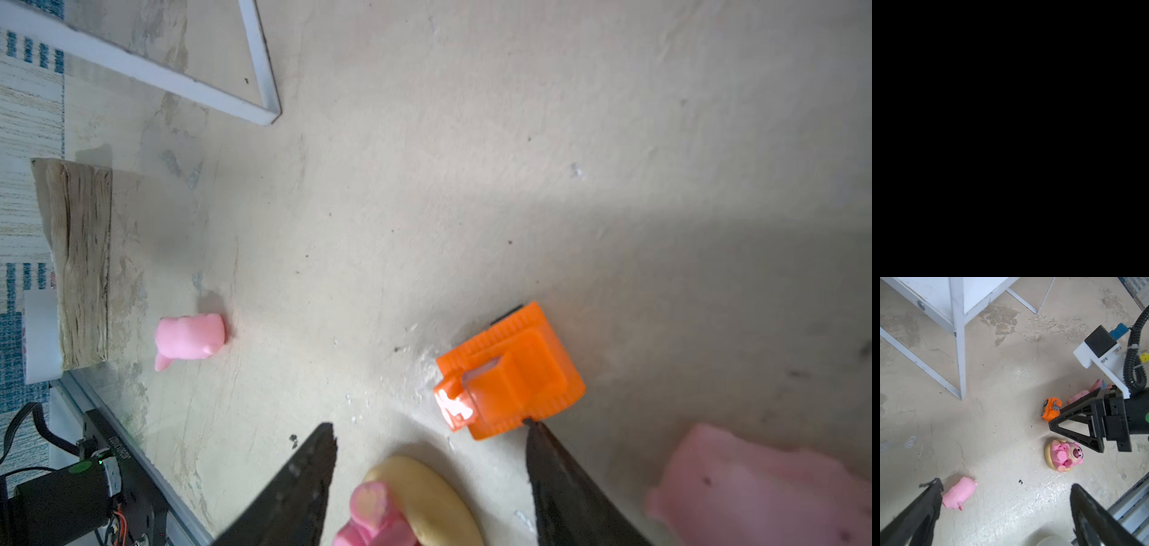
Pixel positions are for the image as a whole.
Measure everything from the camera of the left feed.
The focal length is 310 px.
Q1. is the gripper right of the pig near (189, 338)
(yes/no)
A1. Yes.

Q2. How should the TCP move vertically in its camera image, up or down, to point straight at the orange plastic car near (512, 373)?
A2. Up.

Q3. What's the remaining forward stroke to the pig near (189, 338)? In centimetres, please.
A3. 8.9cm.

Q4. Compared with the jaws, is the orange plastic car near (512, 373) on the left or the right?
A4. Right.

